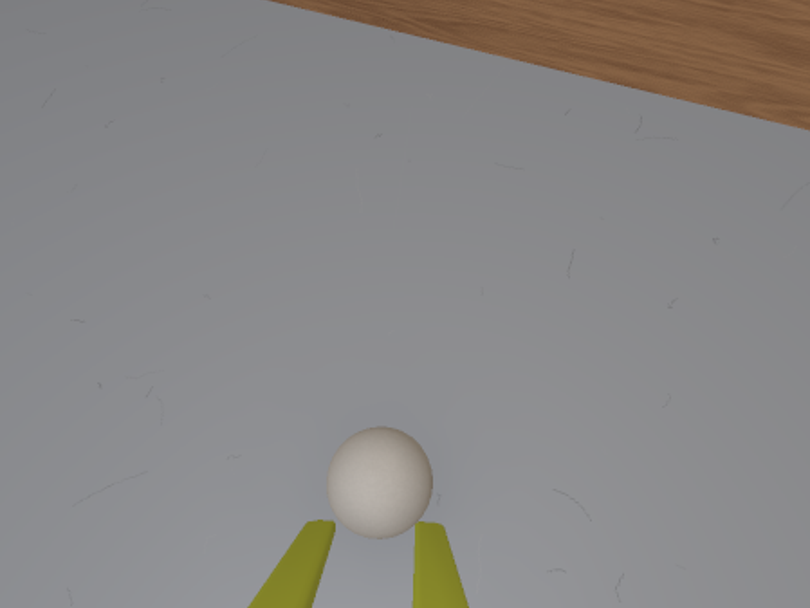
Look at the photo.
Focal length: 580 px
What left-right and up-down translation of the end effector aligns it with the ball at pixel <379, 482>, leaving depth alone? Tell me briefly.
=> Jog 0 millimetres right and 6 millimetres up.
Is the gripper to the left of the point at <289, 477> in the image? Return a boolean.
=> false
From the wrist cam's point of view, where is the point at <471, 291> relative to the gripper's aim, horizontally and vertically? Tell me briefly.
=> 27 millimetres right and 49 millimetres up, then it's aligned.
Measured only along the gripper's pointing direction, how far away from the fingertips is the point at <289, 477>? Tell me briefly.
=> It's 39 millimetres.
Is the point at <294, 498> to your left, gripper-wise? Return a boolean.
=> true
